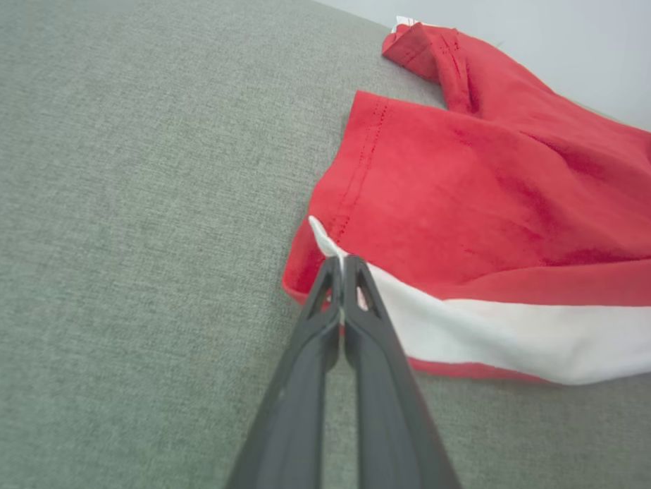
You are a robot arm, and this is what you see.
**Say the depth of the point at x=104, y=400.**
approx. 10.9 cm

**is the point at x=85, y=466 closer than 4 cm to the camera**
no

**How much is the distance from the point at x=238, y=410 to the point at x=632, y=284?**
approx. 19.0 cm

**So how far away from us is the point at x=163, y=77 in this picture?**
approx. 18.9 cm

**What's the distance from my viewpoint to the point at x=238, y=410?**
approx. 11.7 cm

